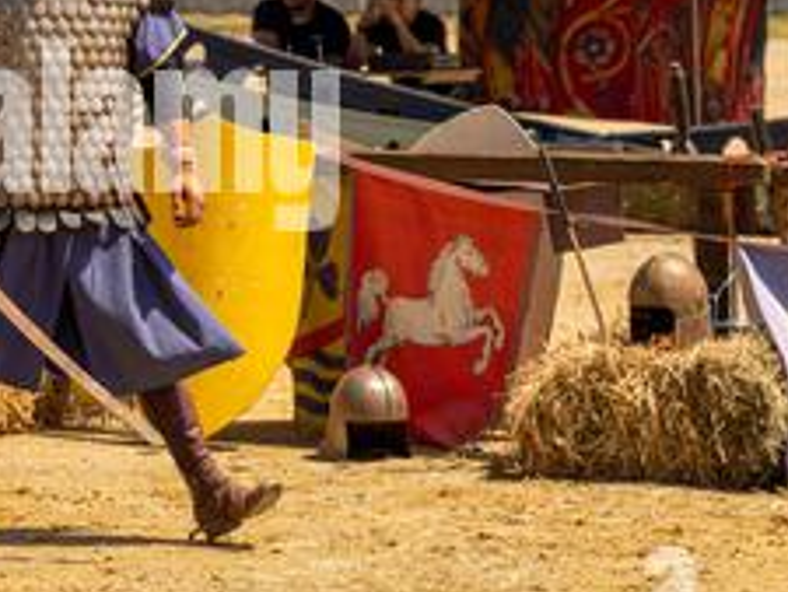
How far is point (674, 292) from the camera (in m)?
11.258
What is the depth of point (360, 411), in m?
11.352
